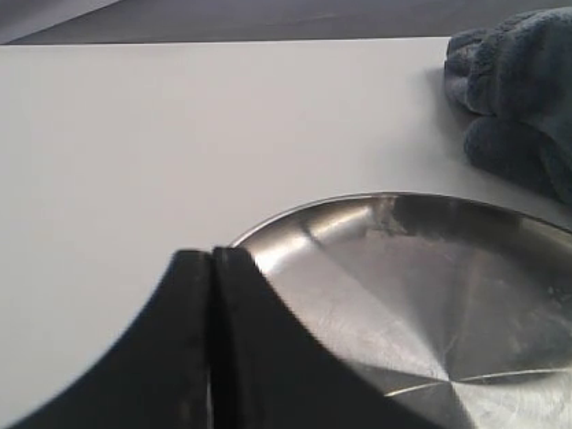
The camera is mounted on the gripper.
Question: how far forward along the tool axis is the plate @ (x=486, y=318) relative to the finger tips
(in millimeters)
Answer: 186 mm or so.

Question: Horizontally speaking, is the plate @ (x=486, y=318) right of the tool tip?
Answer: Yes

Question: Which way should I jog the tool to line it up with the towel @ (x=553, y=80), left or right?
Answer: From what I can see, right.

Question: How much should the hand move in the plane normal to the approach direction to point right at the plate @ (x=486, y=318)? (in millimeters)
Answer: To line the gripper up with the plate @ (x=486, y=318) in its own frame, it should move 138 mm right and 128 mm down.

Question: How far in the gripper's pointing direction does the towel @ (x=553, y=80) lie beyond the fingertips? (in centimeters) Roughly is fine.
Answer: About 29 cm, forward only.

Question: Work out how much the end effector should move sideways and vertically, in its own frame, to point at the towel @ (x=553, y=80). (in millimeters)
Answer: Move the gripper 206 mm right and 34 mm down.

